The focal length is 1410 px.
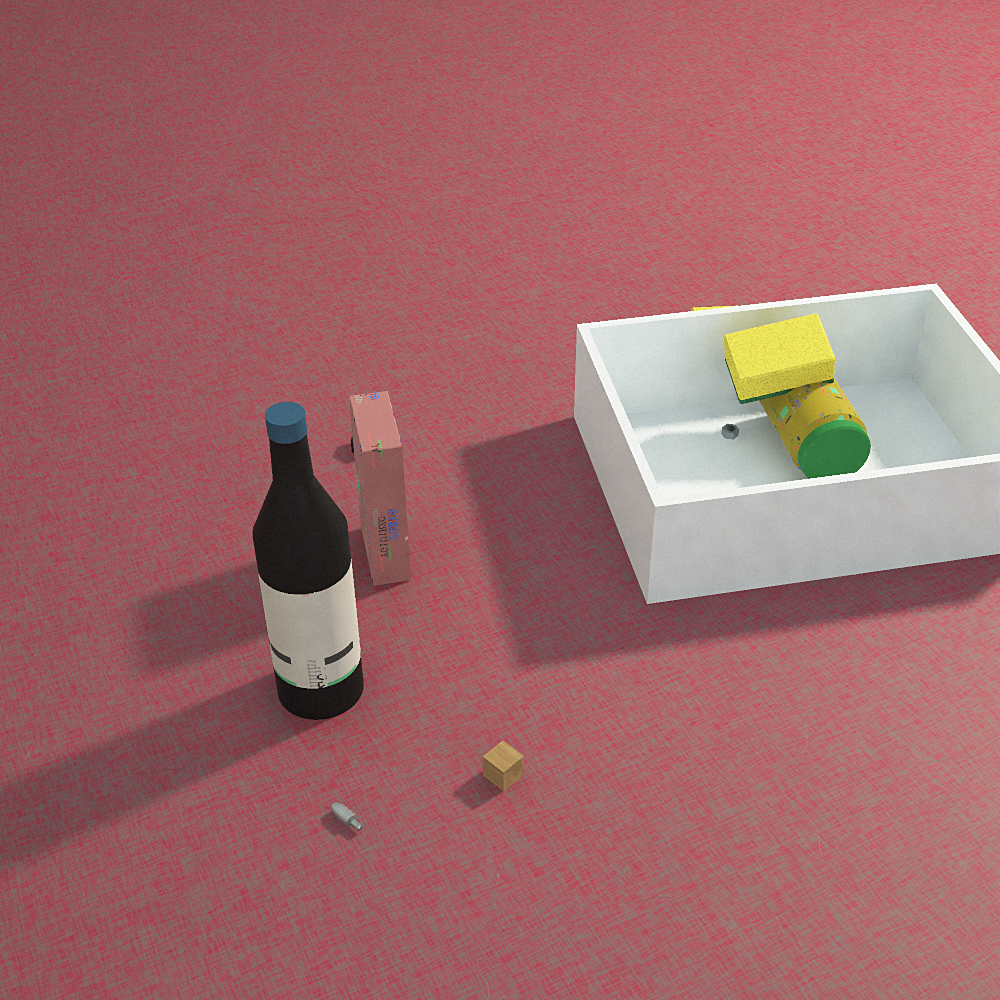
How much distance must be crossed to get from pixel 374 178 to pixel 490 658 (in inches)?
36.97

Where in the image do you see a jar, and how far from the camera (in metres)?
(819, 429), 1.411 metres

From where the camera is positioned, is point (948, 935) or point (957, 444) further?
point (957, 444)

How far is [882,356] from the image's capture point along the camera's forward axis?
157.0 cm

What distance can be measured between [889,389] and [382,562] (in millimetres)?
629

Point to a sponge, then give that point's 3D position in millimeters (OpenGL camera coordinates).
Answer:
(778, 358), at (284, 144, -1441)

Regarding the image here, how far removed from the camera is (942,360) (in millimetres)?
1519

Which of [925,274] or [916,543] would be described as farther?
[925,274]

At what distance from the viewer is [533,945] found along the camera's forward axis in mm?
1051

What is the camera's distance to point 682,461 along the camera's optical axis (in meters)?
1.486

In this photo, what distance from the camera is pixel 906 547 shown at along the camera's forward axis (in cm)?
134.6

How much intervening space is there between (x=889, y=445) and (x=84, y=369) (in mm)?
907

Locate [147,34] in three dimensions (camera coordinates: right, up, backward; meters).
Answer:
(-0.595, 0.786, -2.385)

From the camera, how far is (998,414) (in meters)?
1.415

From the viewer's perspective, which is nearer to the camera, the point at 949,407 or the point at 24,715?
the point at 24,715

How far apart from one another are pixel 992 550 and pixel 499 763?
0.552 m

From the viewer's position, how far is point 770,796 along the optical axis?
1.155 metres

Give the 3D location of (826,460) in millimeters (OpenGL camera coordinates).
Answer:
(330, 40, -1427)

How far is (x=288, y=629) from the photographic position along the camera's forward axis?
1.153 m
